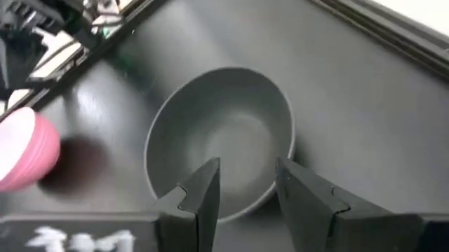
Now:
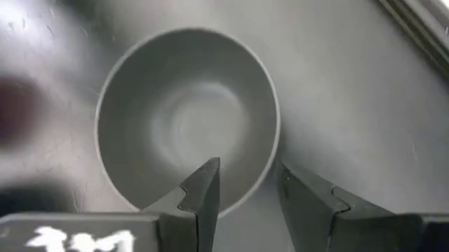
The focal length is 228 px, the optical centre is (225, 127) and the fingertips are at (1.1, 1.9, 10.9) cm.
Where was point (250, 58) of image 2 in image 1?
[271, 85]
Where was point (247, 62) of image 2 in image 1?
[268, 90]
